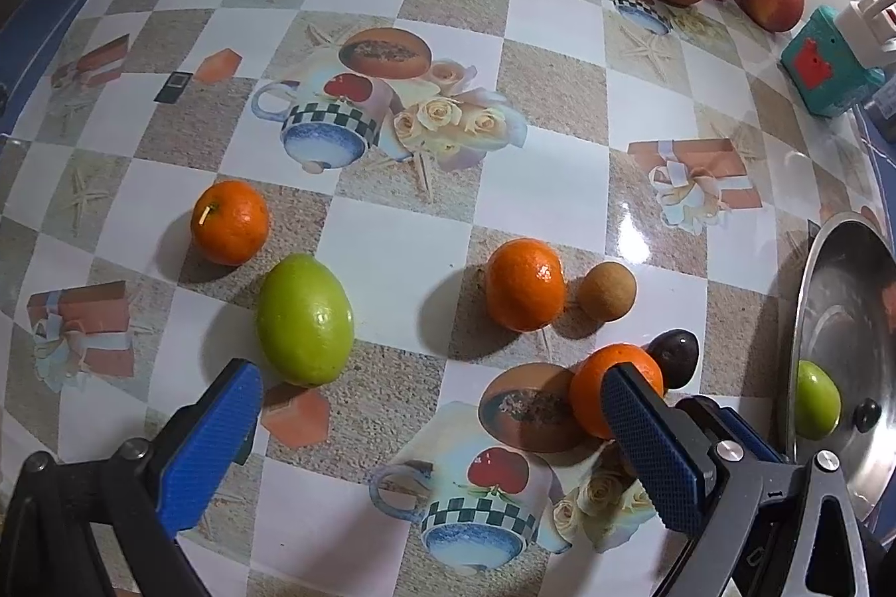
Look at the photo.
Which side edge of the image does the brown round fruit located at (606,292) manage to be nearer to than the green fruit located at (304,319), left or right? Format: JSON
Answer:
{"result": "right"}
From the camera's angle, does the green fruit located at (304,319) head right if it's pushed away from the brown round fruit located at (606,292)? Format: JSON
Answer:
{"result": "no"}
